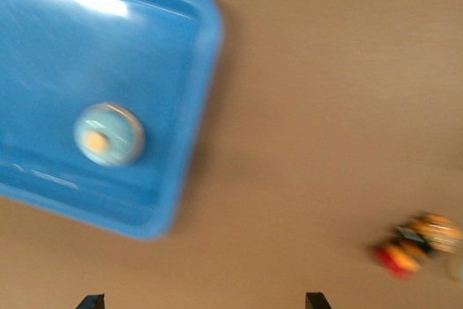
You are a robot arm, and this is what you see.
the bell grip opening:
0.069 metres
viewer distance to the orange-red button:
0.354 metres
camera-to-tray distance:
0.313 metres
